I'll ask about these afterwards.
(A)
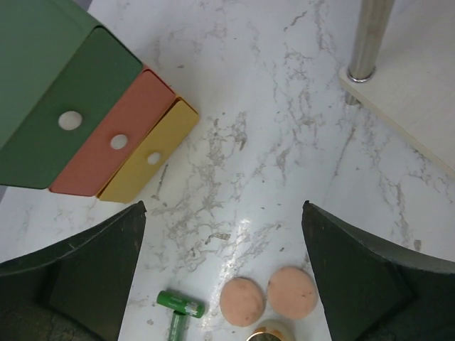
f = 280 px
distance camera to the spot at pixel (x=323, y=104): 15.2 inches
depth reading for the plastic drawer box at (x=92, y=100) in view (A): 11.3 inches
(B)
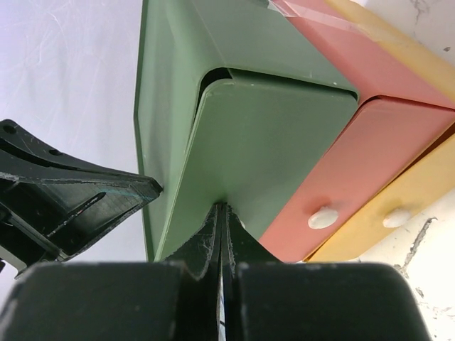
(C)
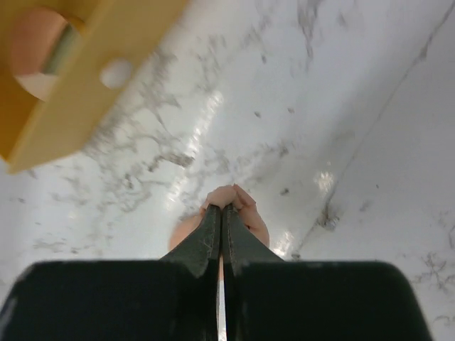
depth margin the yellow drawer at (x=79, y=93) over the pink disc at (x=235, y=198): 1.1 inches
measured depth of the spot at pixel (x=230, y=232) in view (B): 4.0 inches
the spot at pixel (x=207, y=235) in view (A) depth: 15.9 inches
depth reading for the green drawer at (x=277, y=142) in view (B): 4.7 inches
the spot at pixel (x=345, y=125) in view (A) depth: 14.5 inches
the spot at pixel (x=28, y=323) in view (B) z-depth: 1.2 inches
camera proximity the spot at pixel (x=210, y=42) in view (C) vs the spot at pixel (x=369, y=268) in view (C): The spot at pixel (x=369, y=268) in view (C)
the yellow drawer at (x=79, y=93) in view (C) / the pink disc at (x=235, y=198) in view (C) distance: 4.7 inches
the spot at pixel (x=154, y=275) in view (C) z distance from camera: 1.3 inches
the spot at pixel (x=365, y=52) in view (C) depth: 6.8 inches
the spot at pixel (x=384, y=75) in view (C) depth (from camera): 6.9 inches
